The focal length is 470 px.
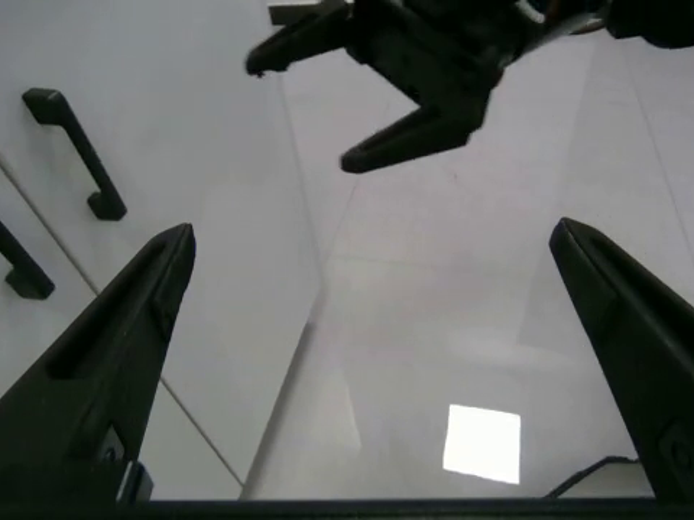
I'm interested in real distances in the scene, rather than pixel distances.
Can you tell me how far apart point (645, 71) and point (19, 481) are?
5.665 ft

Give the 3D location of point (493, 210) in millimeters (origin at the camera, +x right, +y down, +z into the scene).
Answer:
(334, -114, 1087)

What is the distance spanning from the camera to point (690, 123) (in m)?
1.225

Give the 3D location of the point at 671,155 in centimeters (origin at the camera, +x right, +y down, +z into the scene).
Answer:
(78.6, -25.4, 115.1)

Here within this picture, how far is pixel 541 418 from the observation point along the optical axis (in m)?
0.773

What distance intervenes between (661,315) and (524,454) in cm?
73.7

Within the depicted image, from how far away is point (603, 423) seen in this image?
754 mm

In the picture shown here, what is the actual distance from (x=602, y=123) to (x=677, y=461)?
137.7 cm

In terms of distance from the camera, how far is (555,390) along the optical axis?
80.1 centimetres

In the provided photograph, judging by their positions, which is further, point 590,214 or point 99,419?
point 590,214

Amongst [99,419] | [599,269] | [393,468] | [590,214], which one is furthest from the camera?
[590,214]

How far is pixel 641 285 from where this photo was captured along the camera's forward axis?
0.340 ft

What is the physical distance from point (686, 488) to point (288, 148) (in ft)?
2.120

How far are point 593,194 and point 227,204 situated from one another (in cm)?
88.2

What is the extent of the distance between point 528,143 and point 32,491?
1.313 metres

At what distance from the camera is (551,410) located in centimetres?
78.0

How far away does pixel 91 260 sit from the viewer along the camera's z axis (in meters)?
0.380

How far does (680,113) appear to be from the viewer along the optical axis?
4.117ft

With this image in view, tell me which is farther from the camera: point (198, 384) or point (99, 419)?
point (198, 384)

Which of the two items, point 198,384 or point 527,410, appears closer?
point 198,384

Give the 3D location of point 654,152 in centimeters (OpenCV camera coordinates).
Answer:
(75.2, -26.4, 116.4)

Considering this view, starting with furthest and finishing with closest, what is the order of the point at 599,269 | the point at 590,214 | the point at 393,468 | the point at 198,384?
the point at 590,214, the point at 393,468, the point at 198,384, the point at 599,269

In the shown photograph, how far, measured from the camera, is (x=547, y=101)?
1340 millimetres
